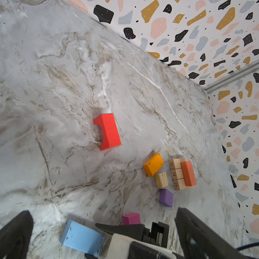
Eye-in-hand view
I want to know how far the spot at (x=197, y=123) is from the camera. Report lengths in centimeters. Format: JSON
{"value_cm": 62.9}
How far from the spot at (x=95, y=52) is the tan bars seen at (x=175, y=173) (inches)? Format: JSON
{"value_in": 13.9}
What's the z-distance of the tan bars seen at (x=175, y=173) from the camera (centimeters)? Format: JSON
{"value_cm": 40.6}
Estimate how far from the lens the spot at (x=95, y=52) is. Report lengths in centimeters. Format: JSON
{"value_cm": 34.8}
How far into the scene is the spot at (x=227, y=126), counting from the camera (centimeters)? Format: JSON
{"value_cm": 80.7}
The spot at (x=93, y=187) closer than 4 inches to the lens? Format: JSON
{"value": false}
